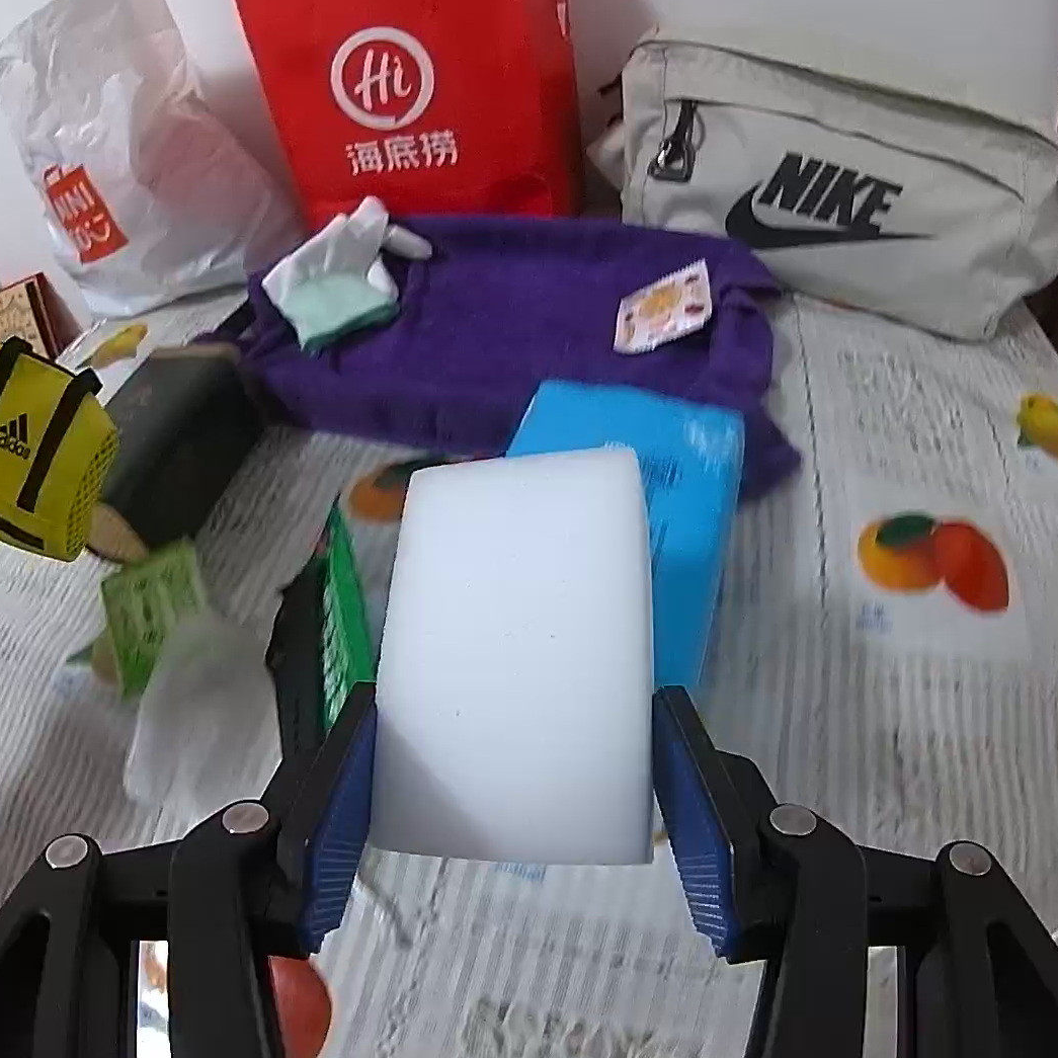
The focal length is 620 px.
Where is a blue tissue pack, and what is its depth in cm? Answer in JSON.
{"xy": [688, 448], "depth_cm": 22.1}
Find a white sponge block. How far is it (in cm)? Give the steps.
Location: (514, 675)
Edge pixels: (380, 653), (650, 657)
Size in pixels = sqrt((650 - 380)^2 + (657 - 653)^2) = 270 px
Physical size ≈ 4.9 cm
Distance = focal length * physical size / size in pixels = 620 * 4.9 / 270 = 11.3 cm
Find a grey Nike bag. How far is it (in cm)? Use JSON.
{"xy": [874, 186], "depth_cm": 30.5}
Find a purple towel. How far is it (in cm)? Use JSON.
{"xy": [514, 306], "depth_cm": 39.4}
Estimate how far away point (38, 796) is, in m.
0.218
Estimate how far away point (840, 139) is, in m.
0.302
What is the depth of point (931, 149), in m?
0.280
